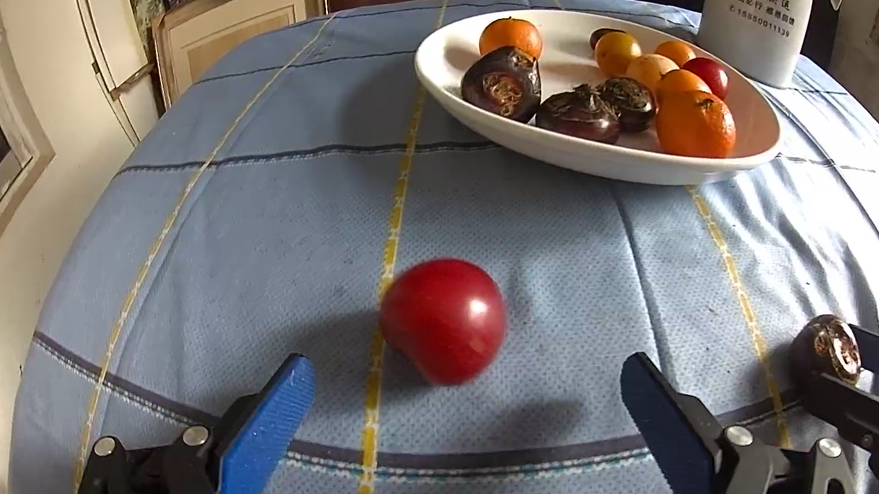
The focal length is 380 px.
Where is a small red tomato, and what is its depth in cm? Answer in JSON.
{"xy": [443, 312], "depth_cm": 10.2}
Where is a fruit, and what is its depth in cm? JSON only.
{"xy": [693, 122], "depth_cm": 15.3}
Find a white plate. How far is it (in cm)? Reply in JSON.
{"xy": [450, 51], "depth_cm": 25.1}
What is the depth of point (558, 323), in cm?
13.6
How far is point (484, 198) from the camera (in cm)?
18.0
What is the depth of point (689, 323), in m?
0.13
